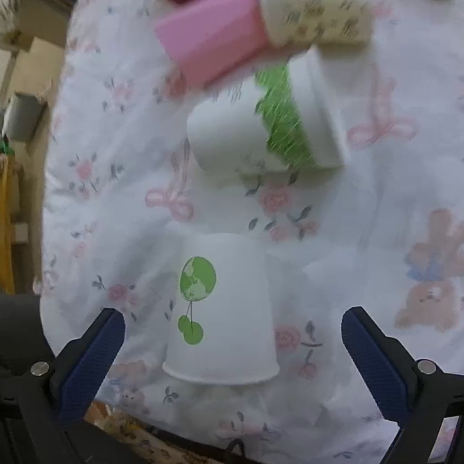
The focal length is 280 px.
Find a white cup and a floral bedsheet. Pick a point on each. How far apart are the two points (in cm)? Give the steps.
White cup: at (222, 326), depth ≈ 13.4 cm
Floral bedsheet: at (459, 223), depth ≈ 13.2 cm
Gap across the image ≈ 15.9 cm
Depth gap = 13.4 − 13.2 = 0.2 cm
Total distance = √(gap across the image² + depth gap²) = √(15.9² + 0.2²) = 15.9 cm
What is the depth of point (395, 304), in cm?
14.8
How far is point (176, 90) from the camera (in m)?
0.210
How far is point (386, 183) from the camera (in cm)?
15.3
